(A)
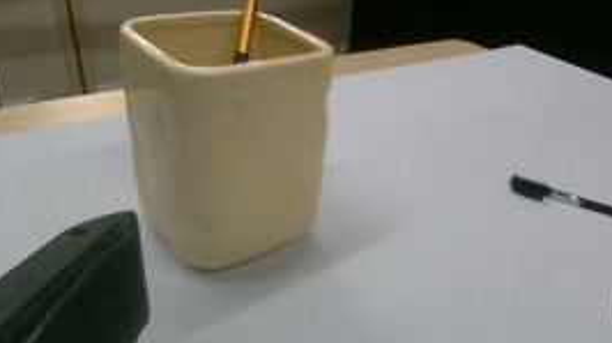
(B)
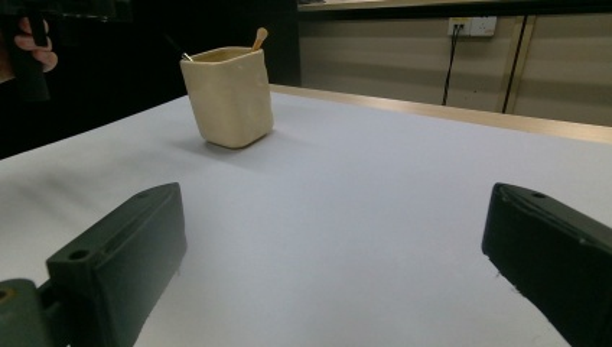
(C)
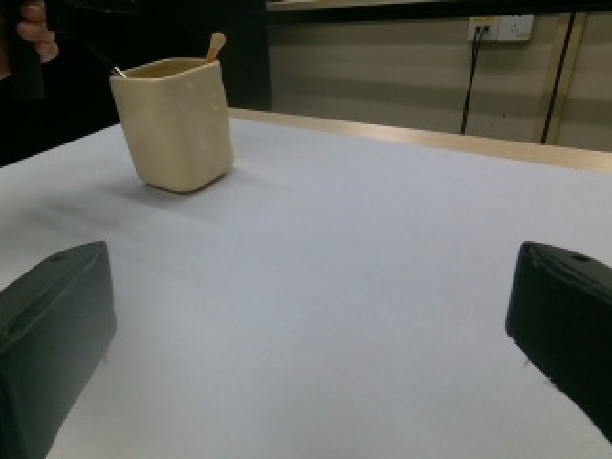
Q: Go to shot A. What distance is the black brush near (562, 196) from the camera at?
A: I'd estimate 35.7cm.
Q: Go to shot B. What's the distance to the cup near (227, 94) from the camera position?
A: Close to 35.9cm.
